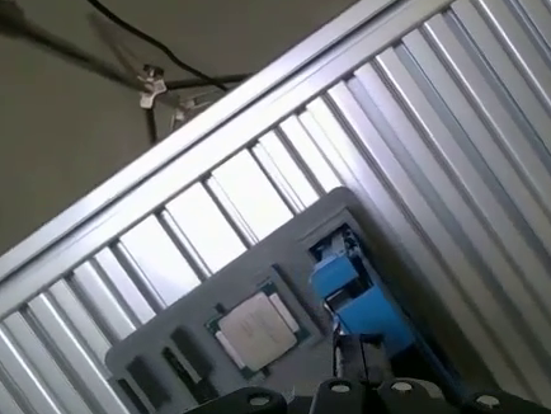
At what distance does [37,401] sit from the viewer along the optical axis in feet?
1.21

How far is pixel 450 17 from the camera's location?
32.9 centimetres

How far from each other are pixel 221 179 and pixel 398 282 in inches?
5.53

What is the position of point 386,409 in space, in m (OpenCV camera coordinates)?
(0.023, 0.042, 0.102)

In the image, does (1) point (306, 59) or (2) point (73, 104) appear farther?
(2) point (73, 104)

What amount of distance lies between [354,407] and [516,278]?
0.896 ft

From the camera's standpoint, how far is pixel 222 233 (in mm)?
348

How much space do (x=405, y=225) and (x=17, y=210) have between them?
111.1 centimetres

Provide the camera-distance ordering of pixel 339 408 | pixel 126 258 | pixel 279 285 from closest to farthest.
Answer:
pixel 339 408 < pixel 279 285 < pixel 126 258

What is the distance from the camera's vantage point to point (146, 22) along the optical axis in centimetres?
114.8

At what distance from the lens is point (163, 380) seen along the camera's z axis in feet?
1.14

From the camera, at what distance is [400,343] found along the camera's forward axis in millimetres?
181

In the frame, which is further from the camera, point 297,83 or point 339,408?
point 297,83

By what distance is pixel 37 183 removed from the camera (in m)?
1.20

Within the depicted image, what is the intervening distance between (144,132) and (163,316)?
878 millimetres

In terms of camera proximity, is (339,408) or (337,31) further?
(337,31)

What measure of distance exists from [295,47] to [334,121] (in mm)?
57

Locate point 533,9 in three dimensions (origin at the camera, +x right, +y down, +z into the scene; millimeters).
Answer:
(176, -135, 320)

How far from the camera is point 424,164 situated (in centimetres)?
33.2

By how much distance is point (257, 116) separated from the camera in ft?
1.12

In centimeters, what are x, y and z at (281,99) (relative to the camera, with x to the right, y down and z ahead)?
(0.4, -7.3, 34.0)

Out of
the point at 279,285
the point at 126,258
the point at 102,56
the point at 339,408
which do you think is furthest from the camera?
the point at 102,56

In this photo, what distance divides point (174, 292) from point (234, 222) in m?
0.06
